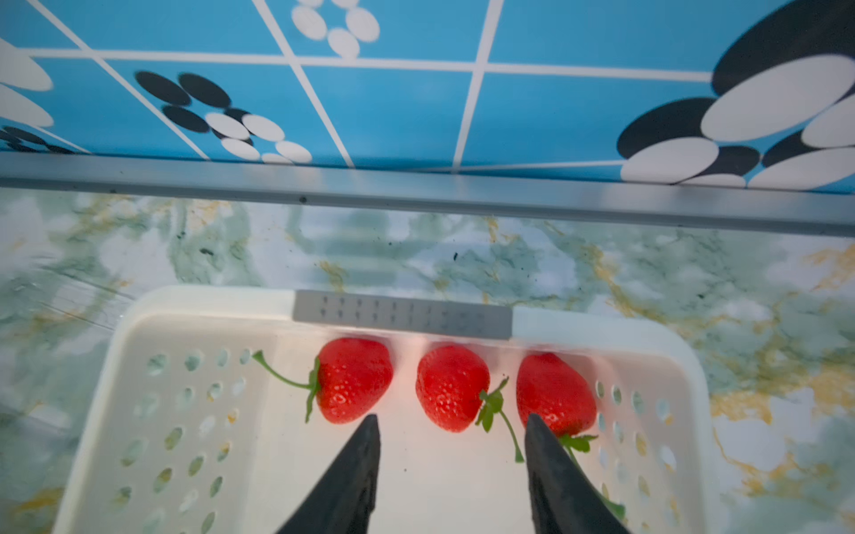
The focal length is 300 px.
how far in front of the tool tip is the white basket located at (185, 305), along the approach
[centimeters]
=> 2.5cm or so.
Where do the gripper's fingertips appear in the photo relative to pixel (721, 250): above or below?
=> The gripper's fingertips appear below pixel (721, 250) in the photo.
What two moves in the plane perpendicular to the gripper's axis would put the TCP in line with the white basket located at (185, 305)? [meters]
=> It's 0.093m to the left and 0.027m up.
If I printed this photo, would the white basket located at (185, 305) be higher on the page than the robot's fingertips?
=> Yes.
